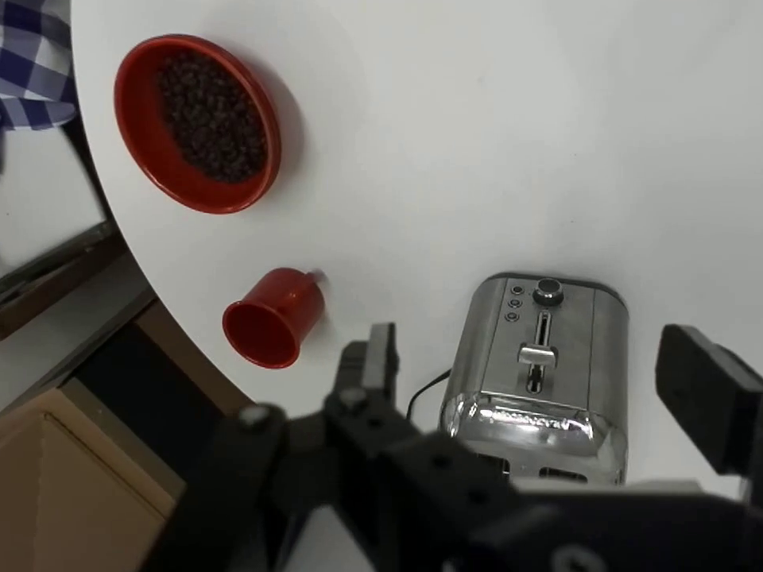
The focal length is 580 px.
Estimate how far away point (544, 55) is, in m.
0.469
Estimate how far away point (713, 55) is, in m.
0.433
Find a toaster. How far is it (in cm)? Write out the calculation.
Pixel: (568, 380)
Edges: (450, 370), (627, 383)
Apparent size = sqrt((627 - 450)**2 + (383 - 370)**2) = 177 px
True size ~ 14.7 cm
Depth = focal length * true size / apparent size = 580 * 14.7 / 177 = 48.2 cm
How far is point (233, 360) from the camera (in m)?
0.813
